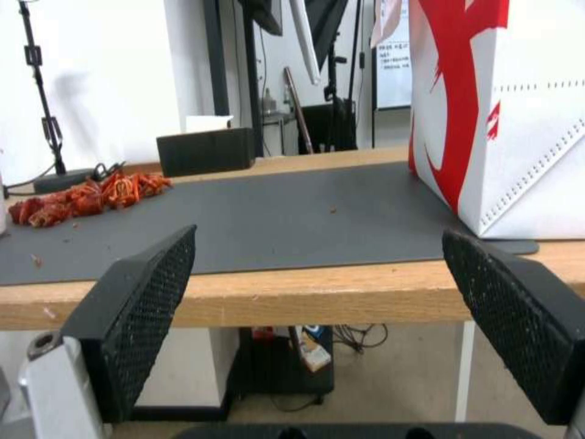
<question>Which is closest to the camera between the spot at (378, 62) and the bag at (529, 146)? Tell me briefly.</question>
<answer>It's the bag at (529, 146).</answer>
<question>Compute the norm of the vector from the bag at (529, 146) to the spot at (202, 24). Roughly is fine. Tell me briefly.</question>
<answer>The distance is about 104 cm.</answer>
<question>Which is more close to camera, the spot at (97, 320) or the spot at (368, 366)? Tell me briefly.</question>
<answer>The spot at (97, 320) is closer to the camera.</answer>
